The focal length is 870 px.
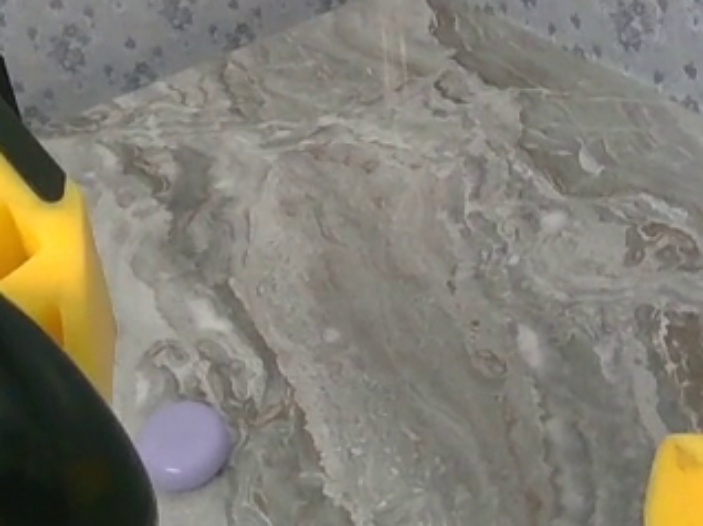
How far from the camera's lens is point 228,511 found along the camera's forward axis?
447mm

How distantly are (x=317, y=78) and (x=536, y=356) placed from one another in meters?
0.350

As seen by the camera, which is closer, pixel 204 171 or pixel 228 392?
pixel 228 392

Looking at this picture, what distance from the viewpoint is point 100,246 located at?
1.989ft

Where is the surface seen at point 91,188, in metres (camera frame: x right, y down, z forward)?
(-0.203, -0.057, 0.657)

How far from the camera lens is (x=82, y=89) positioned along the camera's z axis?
31.80 inches

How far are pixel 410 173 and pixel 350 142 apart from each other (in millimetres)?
63

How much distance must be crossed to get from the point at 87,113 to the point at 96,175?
0.100 meters

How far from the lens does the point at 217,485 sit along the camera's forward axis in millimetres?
457

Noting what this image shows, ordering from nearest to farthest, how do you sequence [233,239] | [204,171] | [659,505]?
1. [659,505]
2. [233,239]
3. [204,171]

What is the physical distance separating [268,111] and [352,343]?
272 mm

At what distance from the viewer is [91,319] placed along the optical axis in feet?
0.418

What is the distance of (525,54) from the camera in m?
0.747

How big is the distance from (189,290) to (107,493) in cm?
47.4

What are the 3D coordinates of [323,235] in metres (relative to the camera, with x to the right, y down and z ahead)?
(-0.020, -0.020, 0.594)

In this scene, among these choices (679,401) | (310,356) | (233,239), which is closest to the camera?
(679,401)

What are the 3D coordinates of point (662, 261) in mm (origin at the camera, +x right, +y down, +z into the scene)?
(189, -2, 551)

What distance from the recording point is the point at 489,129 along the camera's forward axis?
2.199 feet

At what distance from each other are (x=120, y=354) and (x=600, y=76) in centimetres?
44.0

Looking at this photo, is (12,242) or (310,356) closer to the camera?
(12,242)

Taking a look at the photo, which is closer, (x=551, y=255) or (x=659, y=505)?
(x=659, y=505)

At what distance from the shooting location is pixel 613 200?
596 mm

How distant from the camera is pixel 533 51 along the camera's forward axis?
2.457 feet
